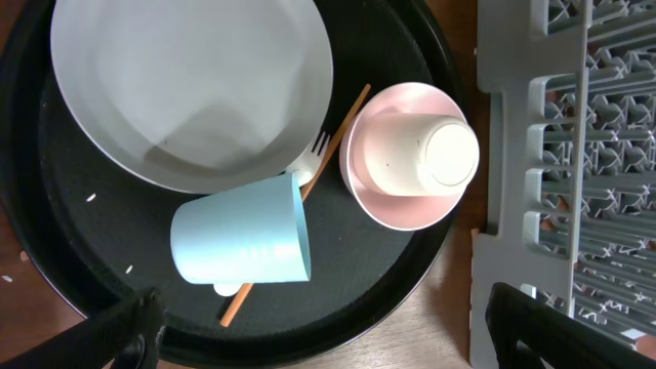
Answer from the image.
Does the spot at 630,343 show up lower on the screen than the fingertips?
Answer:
yes
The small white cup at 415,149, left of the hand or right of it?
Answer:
right
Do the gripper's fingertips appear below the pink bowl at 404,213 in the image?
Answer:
yes
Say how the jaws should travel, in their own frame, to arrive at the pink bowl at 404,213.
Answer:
right by 0.06 metres / down by 0.07 metres / forward by 0.17 metres
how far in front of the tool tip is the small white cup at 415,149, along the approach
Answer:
0.15 metres
